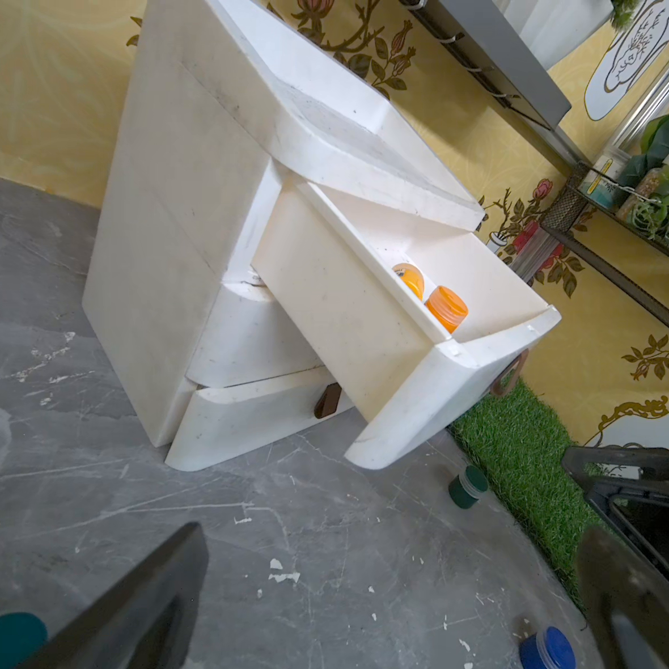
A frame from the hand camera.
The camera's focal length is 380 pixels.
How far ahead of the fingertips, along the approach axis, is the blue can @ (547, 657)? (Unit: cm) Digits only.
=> 10.5
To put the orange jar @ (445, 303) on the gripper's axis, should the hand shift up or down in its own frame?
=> down
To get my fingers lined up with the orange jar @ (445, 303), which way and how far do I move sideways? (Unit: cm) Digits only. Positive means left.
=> -5.5
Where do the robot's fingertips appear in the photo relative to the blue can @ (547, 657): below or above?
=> Above
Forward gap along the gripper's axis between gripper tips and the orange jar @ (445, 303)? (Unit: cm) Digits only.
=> 26.5
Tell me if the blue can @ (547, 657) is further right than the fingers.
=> Yes
